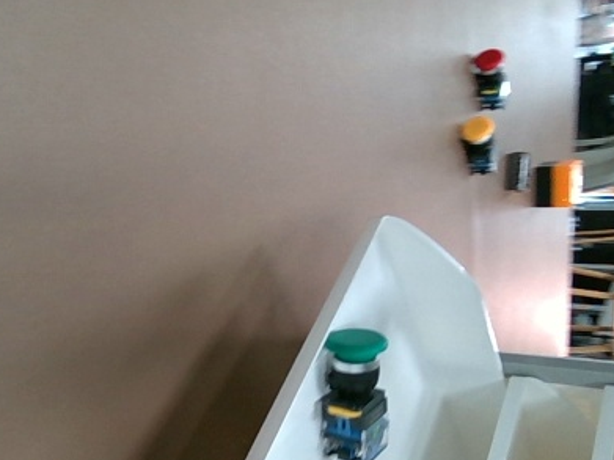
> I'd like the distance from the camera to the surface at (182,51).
approx. 14.8 inches
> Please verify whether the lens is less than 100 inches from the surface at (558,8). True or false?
true
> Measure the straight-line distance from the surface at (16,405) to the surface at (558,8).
approx. 53.0 inches
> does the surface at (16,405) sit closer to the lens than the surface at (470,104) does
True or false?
true
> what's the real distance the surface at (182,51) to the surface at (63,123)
approx. 4.1 inches
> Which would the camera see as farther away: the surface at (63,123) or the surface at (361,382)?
the surface at (361,382)
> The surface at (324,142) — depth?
approx. 20.8 inches
